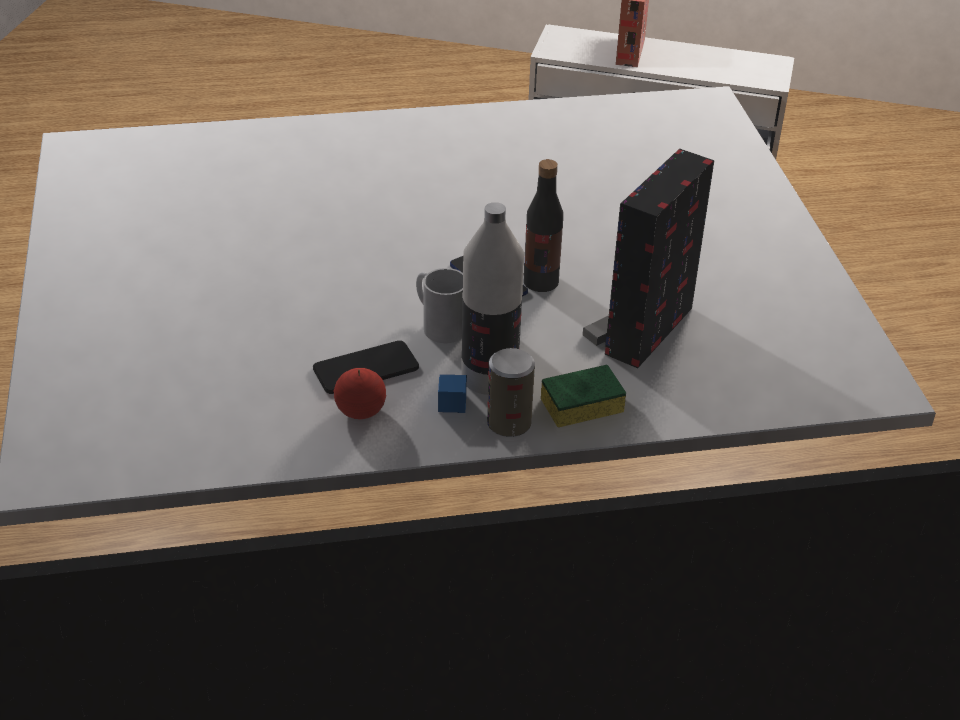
### Going by depth from the camera, is the block @ (x=452, y=393) the nearer one relative to the spot at pixel (x=674, y=608)? True or false?
false

### How far from the camera would you say the sponge @ (x=583, y=395) is (meters)? Number only.
2.04

### Estimate depth: the bottle @ (x=490, y=296). Measure in meters. Number only.
1.98

### In the actual world, the block @ (x=452, y=393) is how far from the can @ (x=510, y=392) (meters)? Number only.
0.11

### Quick one: depth of the can @ (x=510, y=392) (meters)? Number only.
1.97

### If you measured straight from the spot at pixel (x=861, y=223) to the bottle @ (x=490, y=296) with a ruler, what would you get (meters)? Number only.
2.40

### distance camera the spot at pixel (x=514, y=374)
Measure in meters. Number only.
1.95

### The spot at pixel (x=861, y=223): how much farther than the spot at pixel (x=84, y=325) (meters)? Number only.
1.87

